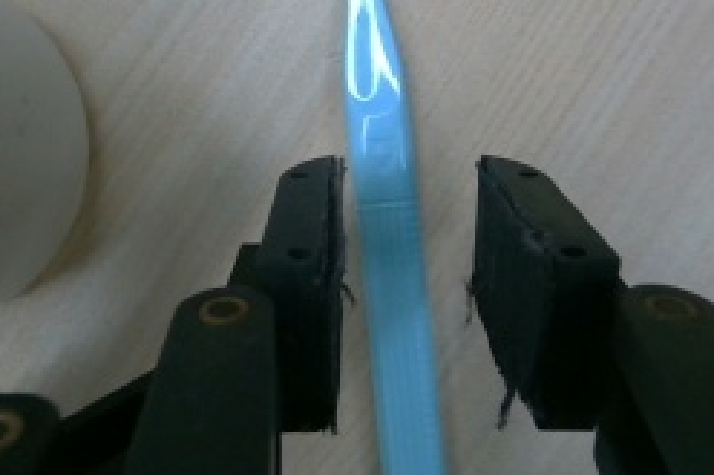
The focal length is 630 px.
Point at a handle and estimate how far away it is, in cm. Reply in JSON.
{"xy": [375, 53], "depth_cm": 12.1}
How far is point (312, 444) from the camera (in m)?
0.128
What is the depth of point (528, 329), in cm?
7.8
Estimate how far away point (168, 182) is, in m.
0.127
